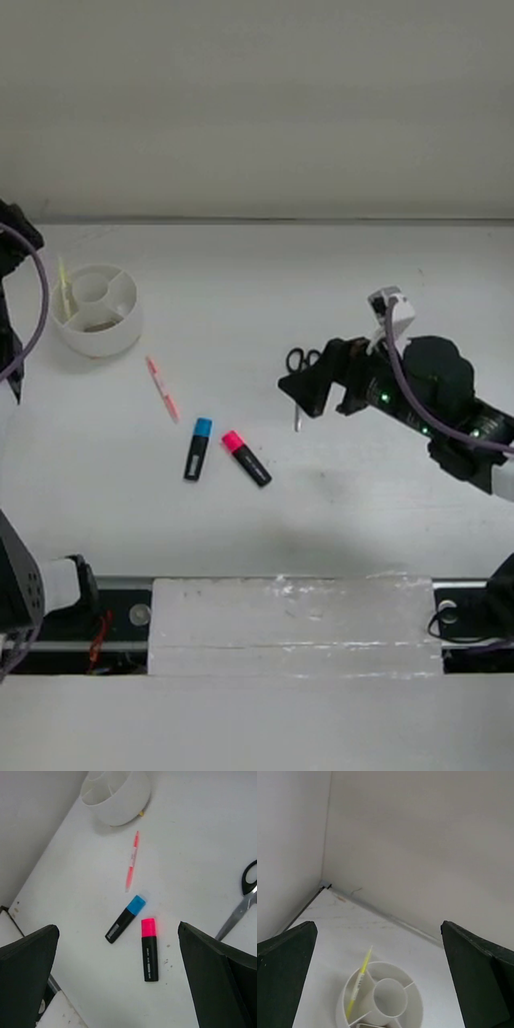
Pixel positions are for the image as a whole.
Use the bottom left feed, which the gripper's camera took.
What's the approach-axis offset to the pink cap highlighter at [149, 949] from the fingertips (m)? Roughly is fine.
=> about 0.08 m
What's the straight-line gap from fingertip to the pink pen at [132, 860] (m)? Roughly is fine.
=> about 0.33 m
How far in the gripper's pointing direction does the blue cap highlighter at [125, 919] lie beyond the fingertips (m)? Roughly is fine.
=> about 0.15 m
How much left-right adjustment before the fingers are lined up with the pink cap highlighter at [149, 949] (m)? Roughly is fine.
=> 0.05 m to the right
